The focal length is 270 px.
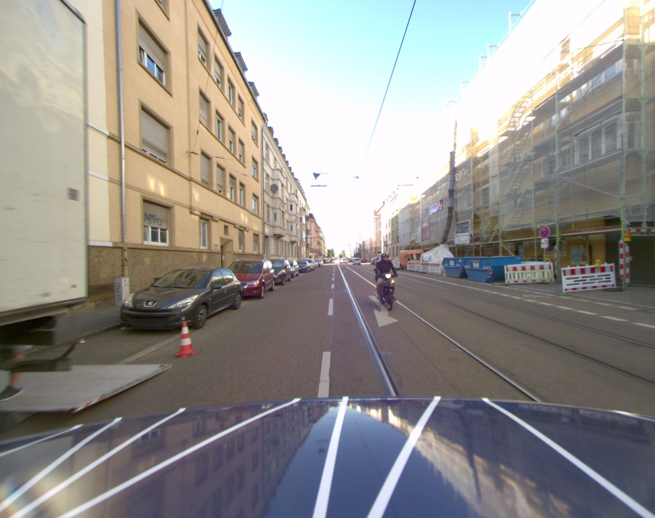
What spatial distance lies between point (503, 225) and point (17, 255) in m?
23.9

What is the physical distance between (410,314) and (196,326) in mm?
5567

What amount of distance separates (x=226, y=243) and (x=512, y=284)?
56.7 ft

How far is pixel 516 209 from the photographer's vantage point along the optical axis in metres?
15.7

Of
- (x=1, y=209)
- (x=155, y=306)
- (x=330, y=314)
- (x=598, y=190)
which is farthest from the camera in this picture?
(x=598, y=190)

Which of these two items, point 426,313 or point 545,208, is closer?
point 426,313

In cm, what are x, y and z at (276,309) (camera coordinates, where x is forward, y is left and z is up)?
(953, 170, -174)

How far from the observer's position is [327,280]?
20.4m

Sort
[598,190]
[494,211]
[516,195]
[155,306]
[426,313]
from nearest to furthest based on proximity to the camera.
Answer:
[155,306] → [426,313] → [598,190] → [516,195] → [494,211]

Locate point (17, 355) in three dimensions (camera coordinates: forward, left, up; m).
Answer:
(2.54, 2.66, -0.83)

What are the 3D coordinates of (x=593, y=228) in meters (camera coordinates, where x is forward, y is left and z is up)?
(12.65, -13.28, 1.50)

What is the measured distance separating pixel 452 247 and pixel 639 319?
20519 millimetres

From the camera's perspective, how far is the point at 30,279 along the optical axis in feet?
7.81

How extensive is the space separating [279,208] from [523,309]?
2730 centimetres

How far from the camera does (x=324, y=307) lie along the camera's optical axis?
9238 mm

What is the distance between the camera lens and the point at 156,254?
11271 millimetres

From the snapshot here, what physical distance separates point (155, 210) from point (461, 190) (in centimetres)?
2212

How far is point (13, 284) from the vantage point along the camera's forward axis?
2.27 meters

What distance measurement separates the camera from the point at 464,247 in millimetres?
26463

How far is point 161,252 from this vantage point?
37.6 ft

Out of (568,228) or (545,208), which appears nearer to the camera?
(568,228)

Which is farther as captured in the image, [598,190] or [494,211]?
[494,211]

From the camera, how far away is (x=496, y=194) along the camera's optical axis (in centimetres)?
1828
